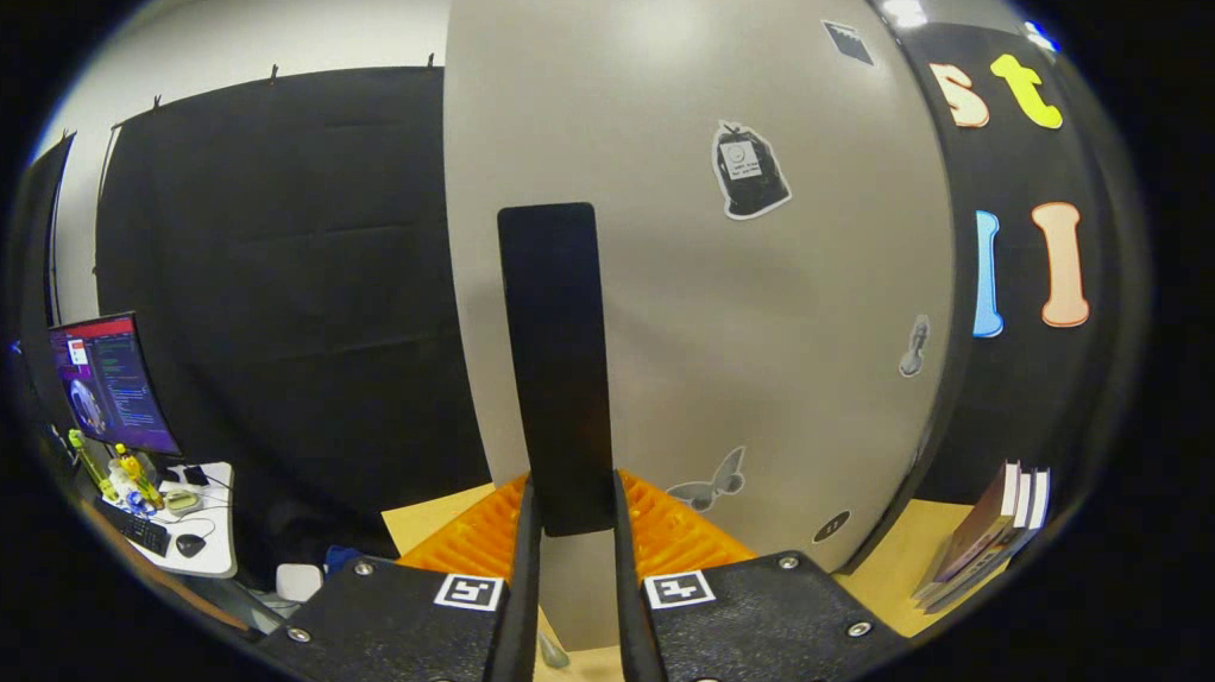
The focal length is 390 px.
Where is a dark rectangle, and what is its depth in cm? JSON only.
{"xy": [548, 234], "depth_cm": 11.5}
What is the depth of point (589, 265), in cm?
11.9
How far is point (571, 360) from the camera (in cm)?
12.3
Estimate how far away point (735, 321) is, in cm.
17.8
